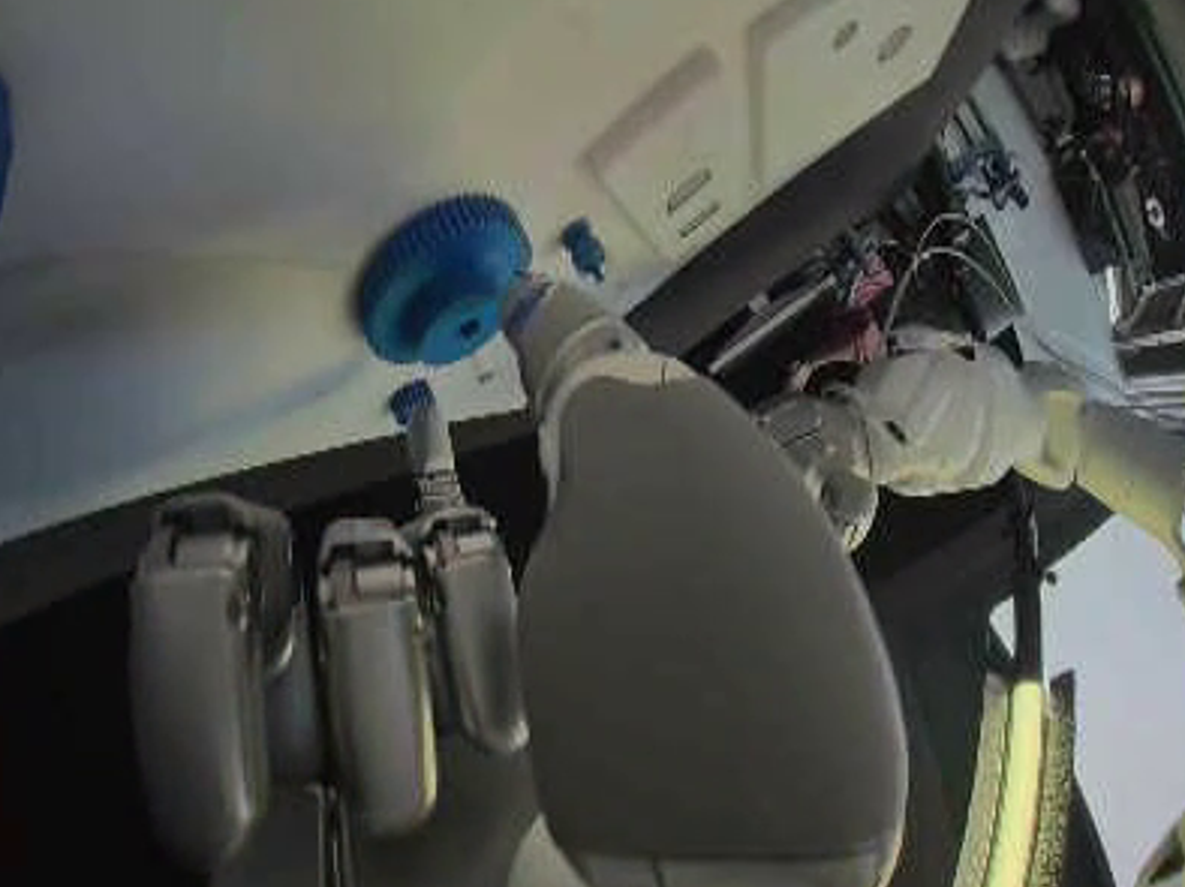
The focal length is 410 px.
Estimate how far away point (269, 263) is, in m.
0.080
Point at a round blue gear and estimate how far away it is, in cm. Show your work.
Location: (434, 293)
Endpoints: (375, 351), (513, 212)
Apparent size = sqrt((513 - 375)^2 + (351 - 212)^2) = 196 px
Real size: about 5.5 cm
Distance = focal length * real size / apparent size = 410 * 5.5 / 196 = 11.5 cm
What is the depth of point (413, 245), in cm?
10.0
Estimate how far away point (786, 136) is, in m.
0.150
